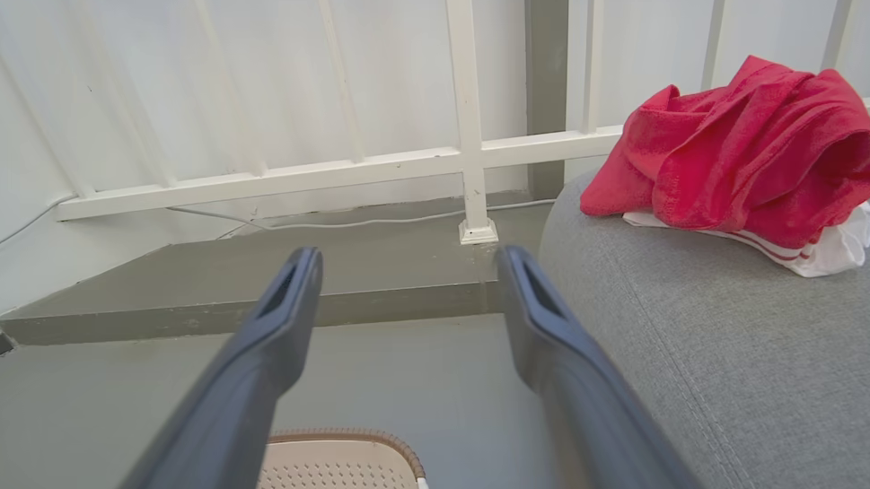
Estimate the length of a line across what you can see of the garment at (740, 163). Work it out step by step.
Physical size ≈ 12.2 cm
Edge pixels: (720, 236), (770, 62)
Size in the image = sqrt((770 - 720)^2 + (236 - 62)^2) = 181 px
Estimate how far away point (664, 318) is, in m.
0.299
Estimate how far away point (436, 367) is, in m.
0.702
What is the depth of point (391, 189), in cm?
108.9
